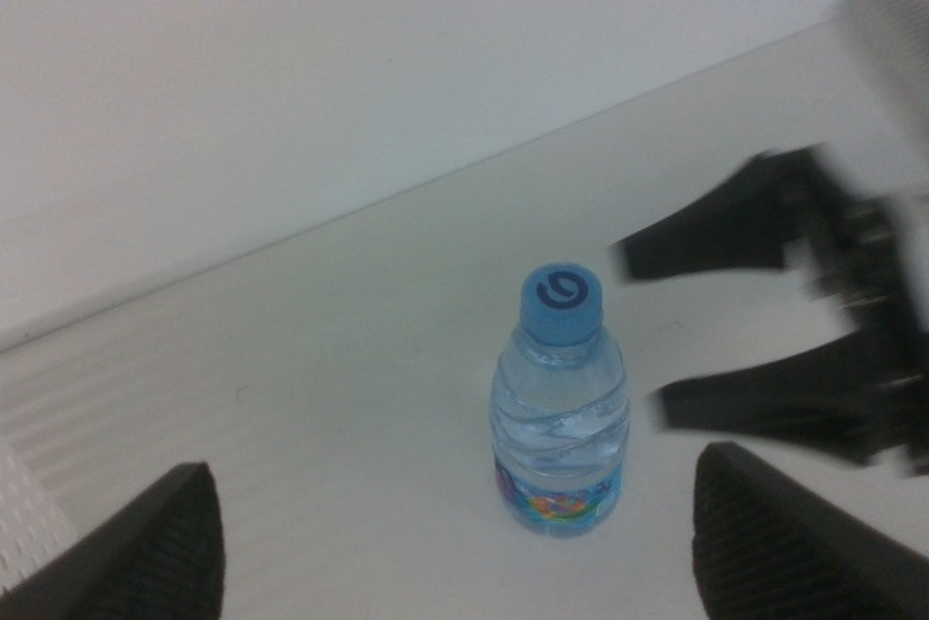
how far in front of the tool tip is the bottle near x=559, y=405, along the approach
194 millimetres.

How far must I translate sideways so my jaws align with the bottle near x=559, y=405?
Right 47 millimetres.

